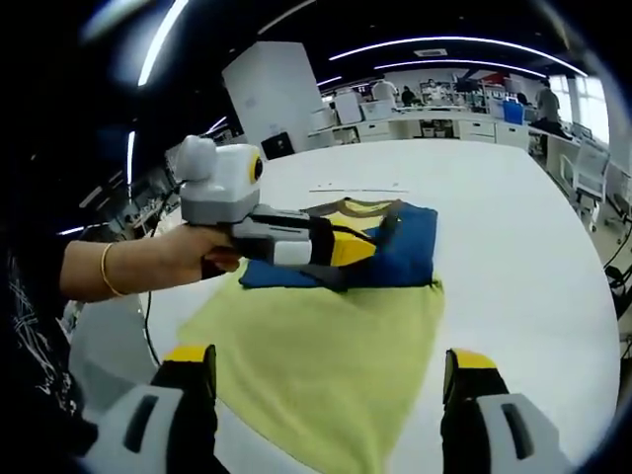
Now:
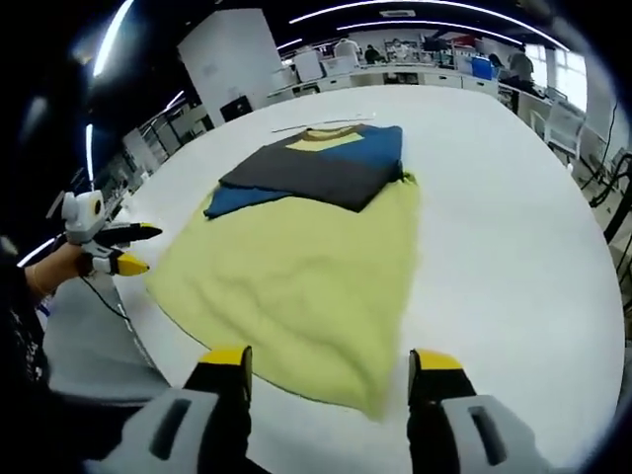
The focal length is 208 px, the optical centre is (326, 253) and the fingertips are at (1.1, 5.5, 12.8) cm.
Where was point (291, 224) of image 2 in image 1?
[320, 320]
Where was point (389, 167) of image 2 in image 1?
[420, 267]
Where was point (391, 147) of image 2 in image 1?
[425, 239]
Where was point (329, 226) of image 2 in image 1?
[353, 329]
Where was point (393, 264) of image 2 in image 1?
[405, 376]
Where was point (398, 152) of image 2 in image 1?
[431, 247]
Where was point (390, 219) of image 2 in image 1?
[411, 329]
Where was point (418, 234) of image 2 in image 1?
[432, 349]
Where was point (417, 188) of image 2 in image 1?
[442, 296]
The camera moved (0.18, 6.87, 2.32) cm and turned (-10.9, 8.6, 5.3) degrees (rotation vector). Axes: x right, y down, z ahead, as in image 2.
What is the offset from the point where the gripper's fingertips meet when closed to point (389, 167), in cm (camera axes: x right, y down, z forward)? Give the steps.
Match in image 1: (420, 267)
Lens distortion: too large to triangulate
Depth ≈ 23.7 cm
Right of the camera ≈ 7.9 cm
Down from the camera ≈ -10.8 cm
Offset = (right, down, depth) - fingertips = (7.9, -10.8, 23.7) - (1.1, 5.5, 12.8) = (6.8, -16.3, 10.9) cm
Would closing now pinch that exact spot? no
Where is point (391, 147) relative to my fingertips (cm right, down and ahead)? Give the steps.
Match in image 1: (425, 239)
Lens distortion: too large to triangulate
Depth ≈ 26.8 cm
Right of the camera ≈ 9.5 cm
Down from the camera ≈ -15.7 cm
Offset = (right, down, depth) - fingertips = (9.5, -15.7, 26.8) - (1.1, 5.5, 12.8) = (8.4, -21.2, 14.0) cm
Would closing now pinch that exact spot? no
